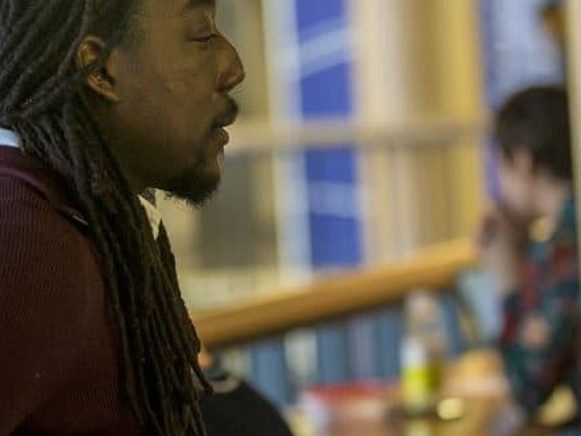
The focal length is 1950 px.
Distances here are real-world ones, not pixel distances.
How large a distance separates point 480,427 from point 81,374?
272cm

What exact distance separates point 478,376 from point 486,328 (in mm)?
224

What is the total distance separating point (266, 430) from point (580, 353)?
1.67 meters

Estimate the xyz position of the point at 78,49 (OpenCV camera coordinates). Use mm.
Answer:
(-188, -150, 1759)

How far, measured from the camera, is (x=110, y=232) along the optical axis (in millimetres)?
1767

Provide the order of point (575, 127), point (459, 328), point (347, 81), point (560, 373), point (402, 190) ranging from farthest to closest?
point (347, 81)
point (402, 190)
point (459, 328)
point (560, 373)
point (575, 127)

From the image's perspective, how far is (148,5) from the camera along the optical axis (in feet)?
5.90

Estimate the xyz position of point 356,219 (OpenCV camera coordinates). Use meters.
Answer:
(0.36, 0.01, 10.55)

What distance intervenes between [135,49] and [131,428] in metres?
0.34

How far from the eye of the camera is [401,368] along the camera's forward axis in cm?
526

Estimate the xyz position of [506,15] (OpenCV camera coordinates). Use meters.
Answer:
(1.23, -1.16, 11.12)

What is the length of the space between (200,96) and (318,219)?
8.86 metres

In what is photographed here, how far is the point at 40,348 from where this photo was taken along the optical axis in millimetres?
1630

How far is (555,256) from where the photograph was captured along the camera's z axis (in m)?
4.26

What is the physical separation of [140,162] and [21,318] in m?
0.25

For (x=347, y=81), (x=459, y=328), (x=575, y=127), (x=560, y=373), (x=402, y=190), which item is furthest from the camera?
(x=347, y=81)

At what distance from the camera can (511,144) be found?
447 cm

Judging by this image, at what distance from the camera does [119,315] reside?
1.73 meters

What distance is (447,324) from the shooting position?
18.9 feet

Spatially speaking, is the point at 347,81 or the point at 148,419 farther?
the point at 347,81

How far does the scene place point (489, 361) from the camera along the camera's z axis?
513cm

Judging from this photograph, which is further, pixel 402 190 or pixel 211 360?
pixel 402 190

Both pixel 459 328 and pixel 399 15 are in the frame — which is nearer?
pixel 459 328
